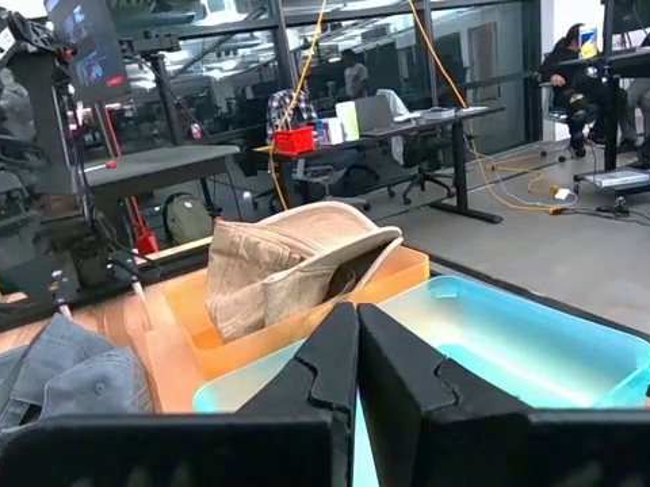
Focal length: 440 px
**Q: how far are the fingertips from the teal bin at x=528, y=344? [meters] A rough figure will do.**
0.30 metres

